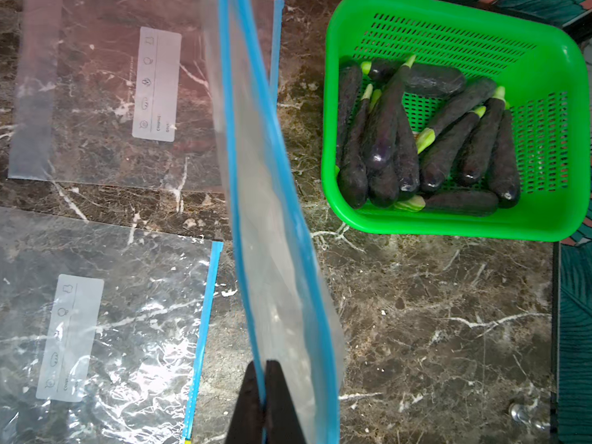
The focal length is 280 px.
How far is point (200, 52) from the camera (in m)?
0.381
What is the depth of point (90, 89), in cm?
35.4
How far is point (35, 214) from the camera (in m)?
0.337
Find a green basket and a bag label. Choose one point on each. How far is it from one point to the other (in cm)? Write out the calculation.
Green basket: at (384, 23), depth ≈ 35.6 cm
Bag label: at (77, 294), depth ≈ 34.2 cm
Gap across the image ≈ 50.3 cm
Depth gap = 35.6 - 34.2 = 1.4 cm
Distance = √(gap across the image² + depth gap²) = √(50.3² + 1.4²) = 50.3 cm
